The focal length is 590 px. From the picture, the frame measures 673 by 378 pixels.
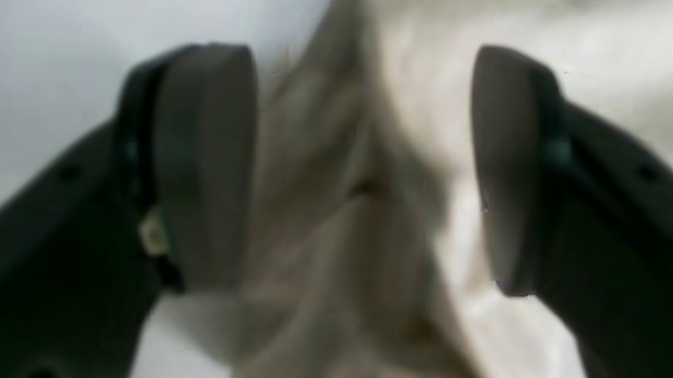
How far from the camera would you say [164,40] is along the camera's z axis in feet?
0.604

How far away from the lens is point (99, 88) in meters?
0.185

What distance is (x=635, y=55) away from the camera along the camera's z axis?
0.174 meters

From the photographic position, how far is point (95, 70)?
18.6 centimetres

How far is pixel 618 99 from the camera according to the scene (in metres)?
0.176

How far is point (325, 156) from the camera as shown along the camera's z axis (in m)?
0.172

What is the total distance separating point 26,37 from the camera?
188mm

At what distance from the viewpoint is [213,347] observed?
18.4 centimetres
